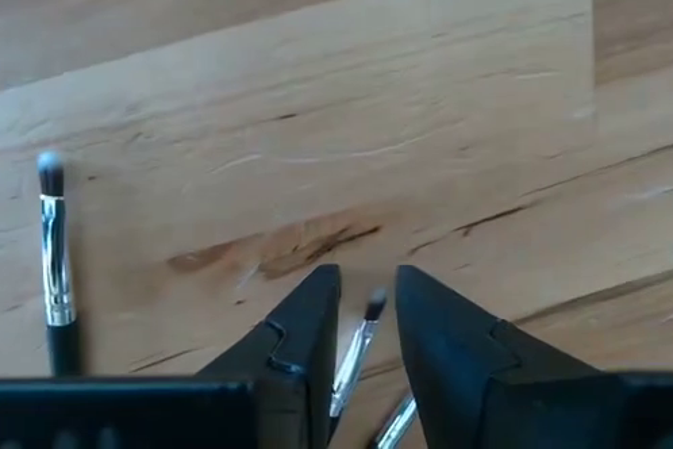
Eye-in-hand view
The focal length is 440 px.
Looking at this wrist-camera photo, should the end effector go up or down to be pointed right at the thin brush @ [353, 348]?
down
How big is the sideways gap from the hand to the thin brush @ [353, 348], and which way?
left 0.2 in
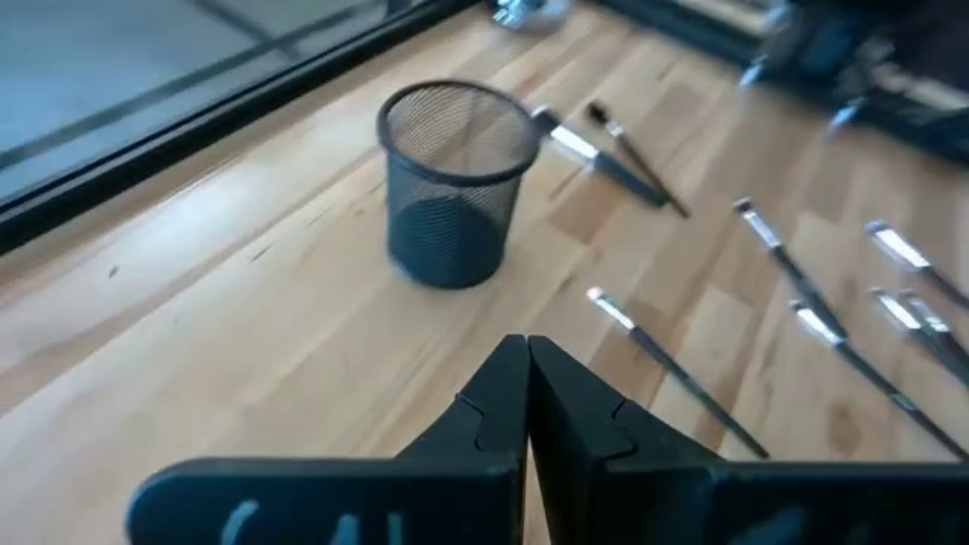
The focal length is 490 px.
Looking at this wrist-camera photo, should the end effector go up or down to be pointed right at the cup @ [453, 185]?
up
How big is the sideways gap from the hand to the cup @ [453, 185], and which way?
left 1.1 in
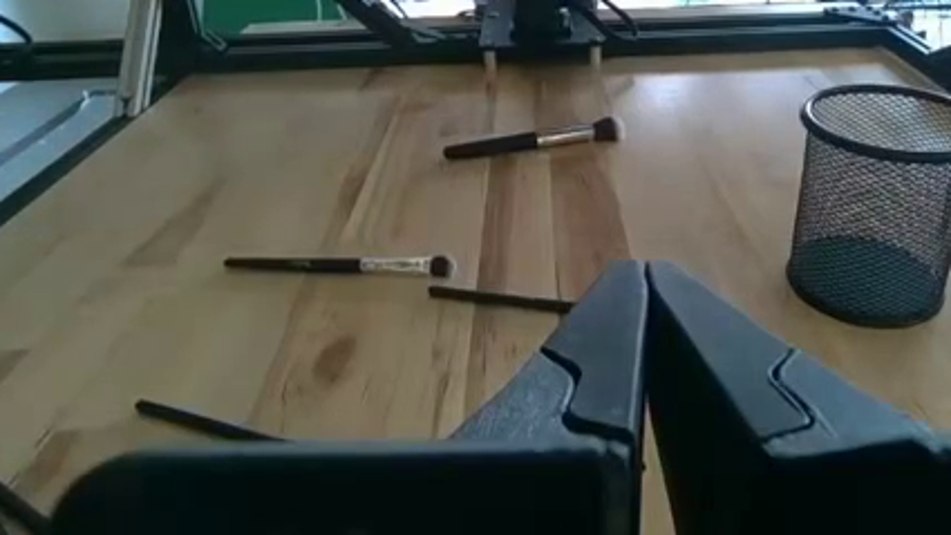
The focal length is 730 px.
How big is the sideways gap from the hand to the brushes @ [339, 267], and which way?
left 5.9 in
